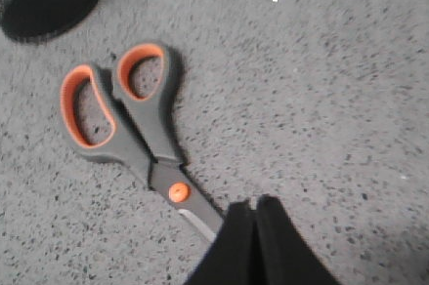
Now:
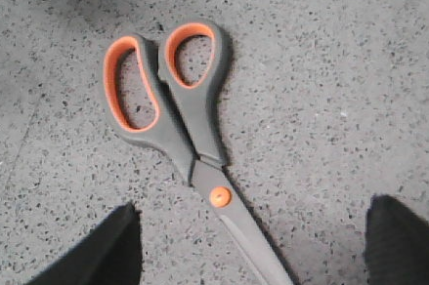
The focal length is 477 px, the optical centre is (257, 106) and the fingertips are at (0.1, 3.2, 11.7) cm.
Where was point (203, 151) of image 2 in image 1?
[160, 153]
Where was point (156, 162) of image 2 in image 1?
[117, 174]
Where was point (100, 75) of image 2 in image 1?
[58, 106]
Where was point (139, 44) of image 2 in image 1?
[92, 71]
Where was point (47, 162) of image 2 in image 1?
[11, 192]
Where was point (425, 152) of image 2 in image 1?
[366, 121]
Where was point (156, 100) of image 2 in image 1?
[112, 116]
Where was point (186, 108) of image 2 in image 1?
[140, 119]
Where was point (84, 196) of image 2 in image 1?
[48, 218]
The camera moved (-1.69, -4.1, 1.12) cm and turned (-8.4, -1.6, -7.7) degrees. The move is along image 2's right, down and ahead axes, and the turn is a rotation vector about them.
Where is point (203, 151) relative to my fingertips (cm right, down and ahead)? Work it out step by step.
In image 1: (160, 153)
Lens distortion: small
Without the rotation = (160, 153) rotated by (8.4, 1.6, 7.7) degrees = (173, 71)
Shift in y = 71 - 151 = -80 px
Pixels from centre = 71 - 106 = -35 px
Depth = (focal length * move down - pixels from centre * move ahead) / shift = (477 * (-4.1) - (-35) * 1.12) / (-80) = (-1955.7 - (-39.2)) / (-80) = -1916.5 / (-80) = 24.0 cm
Right of the camera = (x - centre x) * depth / focal length = (203 - 257) * 24.0 / 477 = -2.7 cm
Down from the camera = (y - centre y) * depth / focal length = (151 - 106) * 24.0 / 477 = 2.3 cm
Offset = (right, down, depth) - fingertips = (-2.7, 2.3, 24.0) - (0.1, 3.2, 11.7) = (-2.8, -0.9, 12.3) cm
If I closed now, would that point be between the fingertips? no
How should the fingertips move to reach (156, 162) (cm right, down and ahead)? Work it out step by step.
In image 1: (117, 174)
Lens distortion: small
Without the rotation = (117, 174) rotated by (8.4, 1.6, 7.7) degrees = (129, 85)
Shift in y = 85 - 162 = -77 px
Pixels from centre = 85 - 106 = -21 px
Depth = (focal length * move down - pixels from centre * move ahead) / shift = (477 * (-4.1) - (-21) * 1.12) / (-77) = (-1955.7 - (-23.52)) / (-77) = -1932.18 / (-77) = 25.1 cm
Right of the camera = (x - centre x) * depth / focal length = (156 - 257) * 25.1 / 477 = -5.3 cm
Down from the camera = (y - centre y) * depth / focal length = (162 - 106) * 25.1 / 477 = 2.9 cm
Offset = (right, down, depth) - fingertips = (-5.3, 2.9, 25.1) - (0.1, 3.2, 11.7) = (-5.4, -0.3, 13.4) cm
If I closed now, would that point be between the fingertips? no
